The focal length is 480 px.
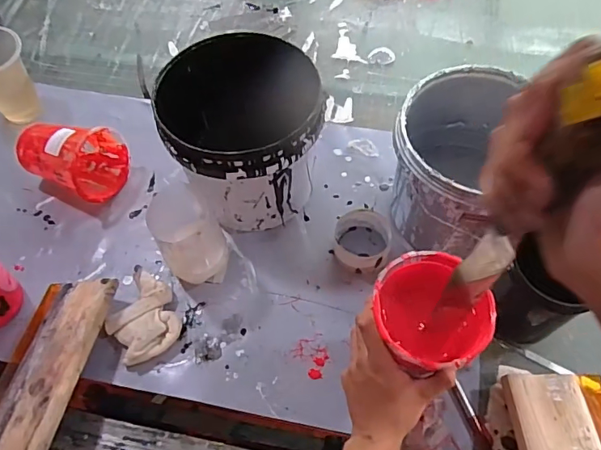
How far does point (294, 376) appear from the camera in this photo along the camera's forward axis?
2.067ft

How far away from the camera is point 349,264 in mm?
687

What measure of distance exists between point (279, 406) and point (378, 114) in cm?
50.8

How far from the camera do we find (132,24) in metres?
0.966

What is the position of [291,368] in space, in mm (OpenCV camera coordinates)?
(-12, 190, 634)

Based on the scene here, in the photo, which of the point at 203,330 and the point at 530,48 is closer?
the point at 203,330

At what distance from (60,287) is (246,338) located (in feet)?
0.884

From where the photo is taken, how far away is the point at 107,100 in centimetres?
86.7

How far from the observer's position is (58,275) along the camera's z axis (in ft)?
2.300

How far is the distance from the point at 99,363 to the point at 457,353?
44.1 cm

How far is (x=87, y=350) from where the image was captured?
590mm

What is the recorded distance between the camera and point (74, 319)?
0.613m

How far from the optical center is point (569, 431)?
539 millimetres

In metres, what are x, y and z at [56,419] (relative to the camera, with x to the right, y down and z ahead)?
(-0.275, 0.220, 0.543)

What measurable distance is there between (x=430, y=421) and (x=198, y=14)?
859 mm

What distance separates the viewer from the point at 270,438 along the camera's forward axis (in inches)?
28.78

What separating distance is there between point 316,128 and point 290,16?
1.586ft

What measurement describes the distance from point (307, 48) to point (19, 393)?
0.736 metres

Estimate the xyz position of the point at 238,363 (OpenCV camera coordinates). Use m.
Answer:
(-0.083, 0.184, 0.639)

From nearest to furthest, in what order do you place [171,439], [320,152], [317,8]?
[171,439] < [320,152] < [317,8]

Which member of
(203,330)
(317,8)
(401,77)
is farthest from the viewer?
(317,8)
